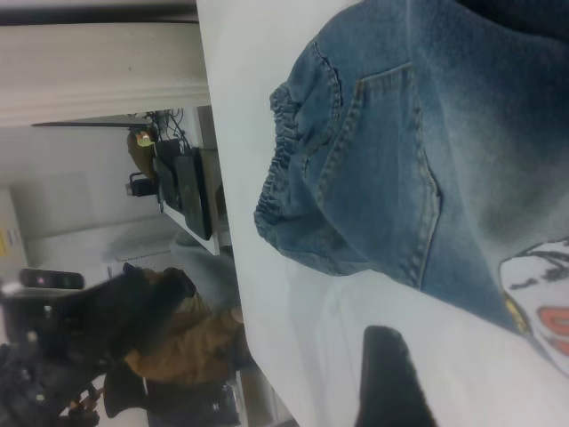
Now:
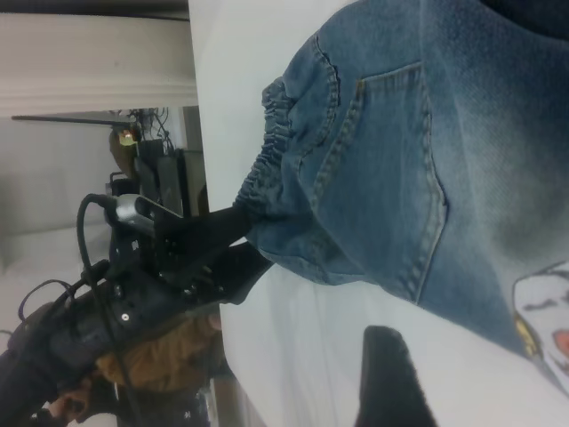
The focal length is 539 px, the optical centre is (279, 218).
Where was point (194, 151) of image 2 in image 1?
[209, 149]
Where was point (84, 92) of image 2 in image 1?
[101, 98]
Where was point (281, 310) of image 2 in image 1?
[298, 301]
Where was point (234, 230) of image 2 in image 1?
moved
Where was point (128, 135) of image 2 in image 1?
[145, 136]
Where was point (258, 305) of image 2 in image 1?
[276, 298]
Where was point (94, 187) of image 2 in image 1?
[115, 187]
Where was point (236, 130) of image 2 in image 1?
[247, 129]
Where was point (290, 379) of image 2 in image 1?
[310, 367]
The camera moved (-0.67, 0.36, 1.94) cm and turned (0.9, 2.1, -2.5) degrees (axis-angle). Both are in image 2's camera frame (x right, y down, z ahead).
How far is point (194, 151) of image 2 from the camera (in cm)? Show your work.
In image 1: (209, 149)
Lens distortion: small
Without the rotation = (209, 149) rotated by (-0.9, -2.1, 2.5) degrees = (192, 154)
Parallax in y = 154 − 151 = 3 px, too small to triangulate
Estimated depth ≈ 149.8 cm
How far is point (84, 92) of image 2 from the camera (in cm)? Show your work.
In image 1: (101, 98)
Lens distortion: small
Without the rotation = (101, 98) rotated by (-0.9, -2.1, 2.5) degrees = (85, 97)
Parallax in y = 97 − 92 = 5 px, too small to triangulate
Estimated depth ≈ 78.8 cm
